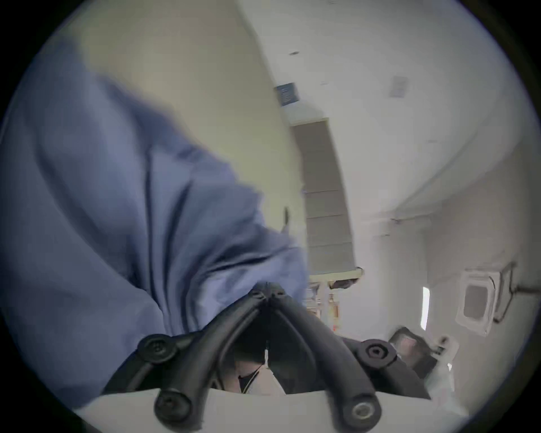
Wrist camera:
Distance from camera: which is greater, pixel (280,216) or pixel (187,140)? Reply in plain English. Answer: It's pixel (280,216).
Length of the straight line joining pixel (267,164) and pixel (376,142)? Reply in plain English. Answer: Straight line: 1.660 metres.
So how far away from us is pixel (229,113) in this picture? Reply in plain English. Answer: Its depth is about 0.225 metres.
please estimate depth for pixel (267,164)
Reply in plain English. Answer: Around 0.410 metres.
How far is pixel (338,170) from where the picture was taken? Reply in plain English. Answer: That's 0.954 metres.
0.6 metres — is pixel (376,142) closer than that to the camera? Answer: no
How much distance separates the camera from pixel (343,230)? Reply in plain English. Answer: Depth: 0.856 metres.
